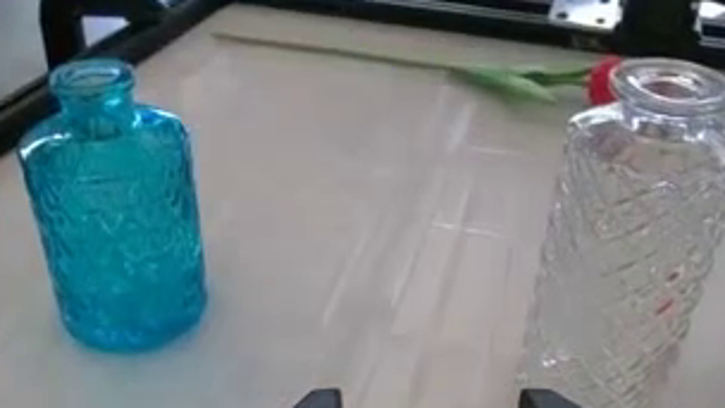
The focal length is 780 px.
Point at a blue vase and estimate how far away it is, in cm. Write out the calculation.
Pixel: (115, 206)
Endpoints: (91, 62), (133, 348)
Size in pixels = sqrt((133 - 91)^2 + (348 - 62)^2) = 289 px
Real size ≈ 11.3 cm
Distance from the camera = focal length * real size / size in pixels = 780 * 11.3 / 289 = 30.5 cm
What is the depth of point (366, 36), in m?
0.61
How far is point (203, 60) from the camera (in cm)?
56.9
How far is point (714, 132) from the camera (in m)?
0.22
